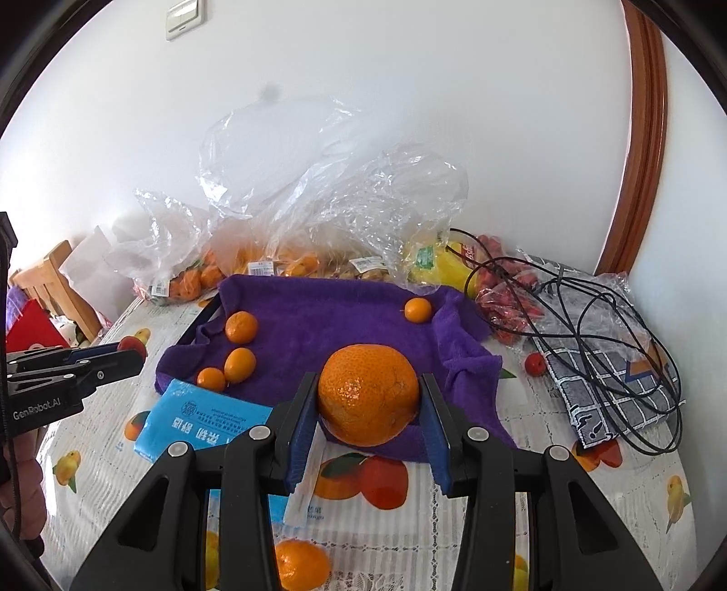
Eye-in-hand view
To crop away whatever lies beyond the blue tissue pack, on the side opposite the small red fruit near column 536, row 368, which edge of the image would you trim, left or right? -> left
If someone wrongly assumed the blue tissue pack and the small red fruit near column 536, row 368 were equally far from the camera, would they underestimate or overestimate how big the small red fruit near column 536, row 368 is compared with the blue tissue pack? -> underestimate
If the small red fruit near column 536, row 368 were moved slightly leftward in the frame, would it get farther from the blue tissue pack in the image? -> no
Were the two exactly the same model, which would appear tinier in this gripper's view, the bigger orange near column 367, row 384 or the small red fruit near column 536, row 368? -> the small red fruit
